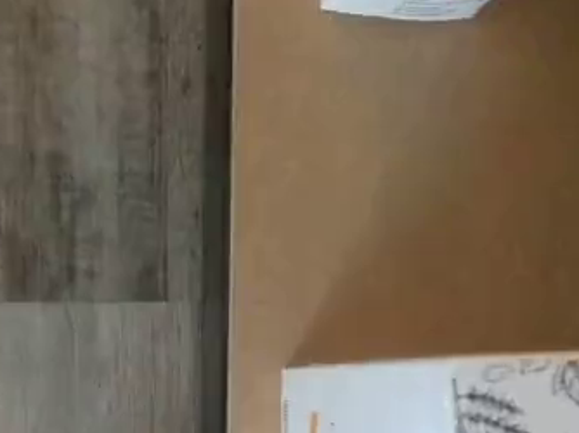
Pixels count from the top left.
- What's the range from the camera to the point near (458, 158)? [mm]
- 383 millimeters.
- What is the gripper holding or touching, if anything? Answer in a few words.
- Nothing that can be seen
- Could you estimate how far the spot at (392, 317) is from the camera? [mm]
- 370 millimeters.
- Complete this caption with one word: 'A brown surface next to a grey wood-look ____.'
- Floor
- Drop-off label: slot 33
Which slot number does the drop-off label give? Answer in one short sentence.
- The label gives slot 33.
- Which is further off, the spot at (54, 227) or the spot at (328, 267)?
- The spot at (54, 227).
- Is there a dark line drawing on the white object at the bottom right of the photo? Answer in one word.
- Yes
